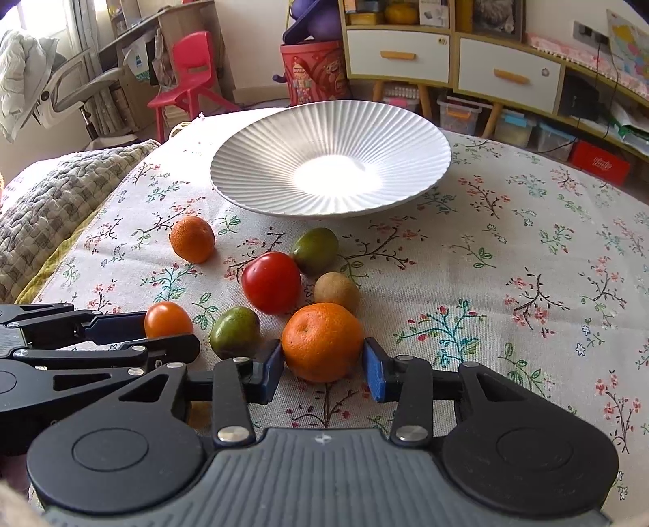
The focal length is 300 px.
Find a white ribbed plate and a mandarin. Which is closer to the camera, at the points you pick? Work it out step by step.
White ribbed plate: at (259, 161), depth ~ 27.0 cm
Mandarin: at (322, 341), depth ~ 13.3 cm
Comparison: 13.3 < 27.0
Closer: mandarin
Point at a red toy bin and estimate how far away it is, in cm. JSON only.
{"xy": [314, 73], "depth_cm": 97.6}
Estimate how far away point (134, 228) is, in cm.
26.4
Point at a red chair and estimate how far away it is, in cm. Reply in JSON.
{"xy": [188, 68], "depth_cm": 108.5}
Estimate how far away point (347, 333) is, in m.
0.135
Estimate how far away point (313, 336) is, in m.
0.134
